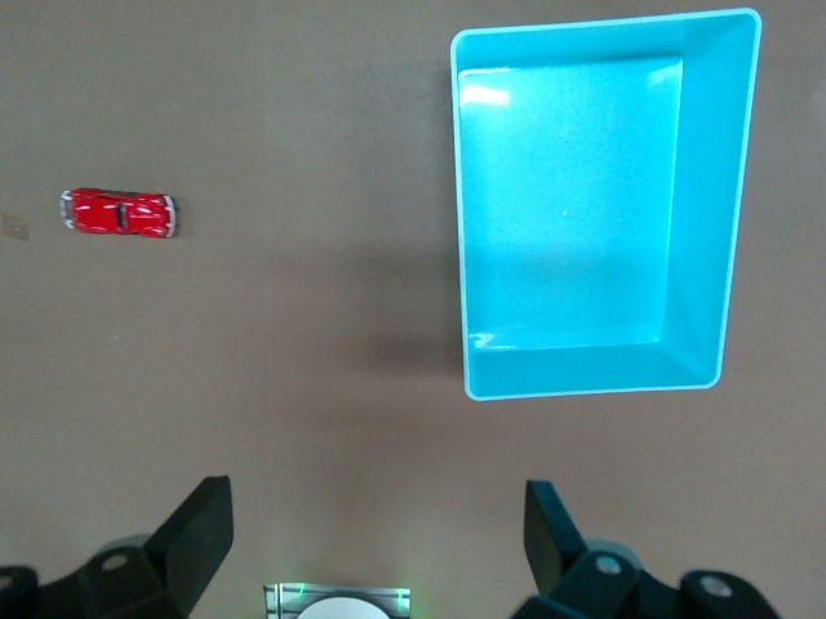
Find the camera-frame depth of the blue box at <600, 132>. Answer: Approximately 49.8 centimeters.
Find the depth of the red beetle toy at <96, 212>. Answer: Approximately 49.1 centimeters.
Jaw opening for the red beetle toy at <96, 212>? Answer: Roughly 4.4 centimeters.
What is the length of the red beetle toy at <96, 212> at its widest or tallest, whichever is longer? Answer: It's 11.0 centimeters long.
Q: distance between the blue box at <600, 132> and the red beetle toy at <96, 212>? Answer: My estimate is 50.9 centimeters.
